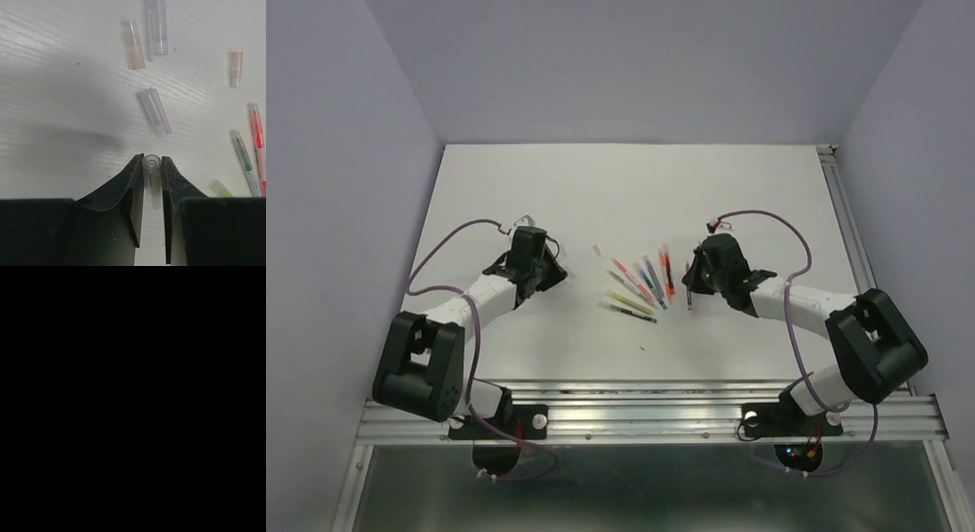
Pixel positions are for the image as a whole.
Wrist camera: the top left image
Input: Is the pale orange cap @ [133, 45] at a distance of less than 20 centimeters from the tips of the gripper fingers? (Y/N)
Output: Y
